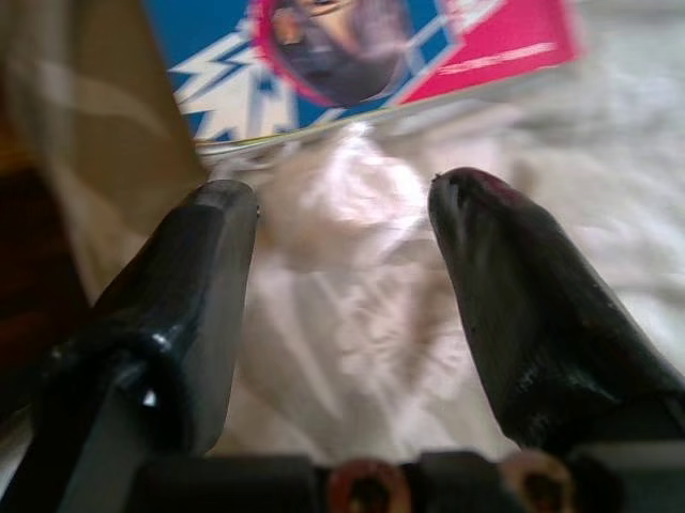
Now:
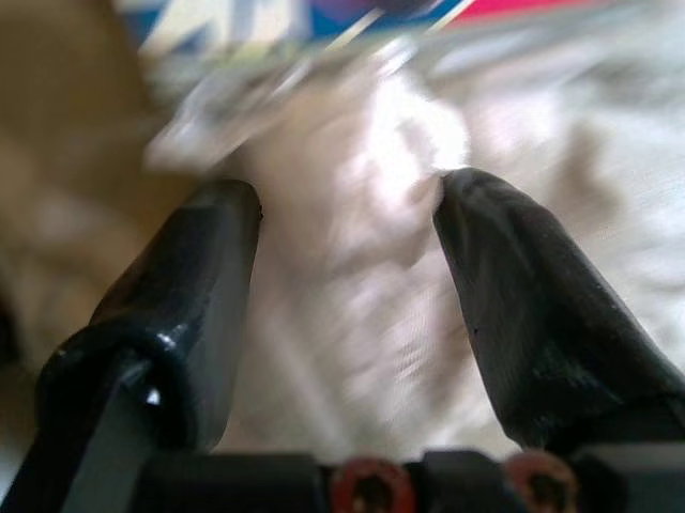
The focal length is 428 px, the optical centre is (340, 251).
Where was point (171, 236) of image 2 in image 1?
on the gripper
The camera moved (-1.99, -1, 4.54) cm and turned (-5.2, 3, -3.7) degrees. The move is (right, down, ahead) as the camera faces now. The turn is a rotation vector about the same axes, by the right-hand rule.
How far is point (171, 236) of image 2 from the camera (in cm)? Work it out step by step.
Match in image 1: it moves with the camera, so can't triangulate
Depth by eye: about 6.7 cm
